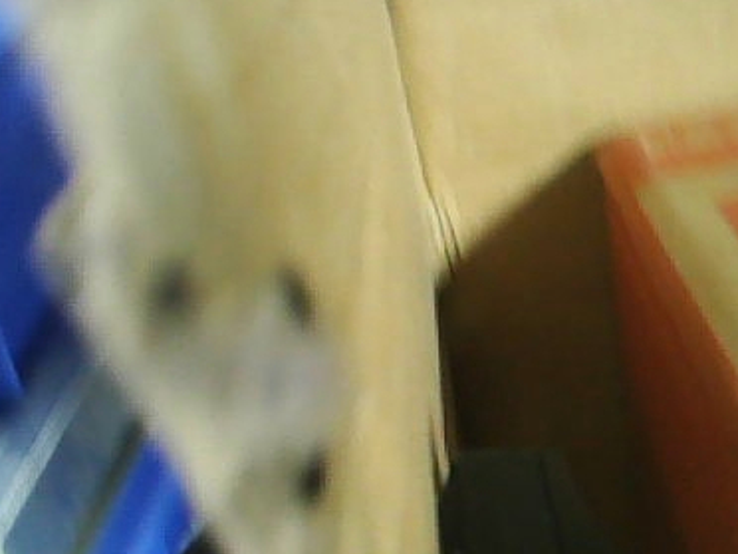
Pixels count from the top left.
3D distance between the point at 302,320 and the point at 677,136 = 17.6 cm
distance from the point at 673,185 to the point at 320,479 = 17.4 cm
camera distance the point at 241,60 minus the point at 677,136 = -15.0 cm
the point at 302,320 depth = 7.9 cm
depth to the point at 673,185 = 21.7 cm
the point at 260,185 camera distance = 8.2 cm
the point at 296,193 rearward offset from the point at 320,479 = 2.2 cm
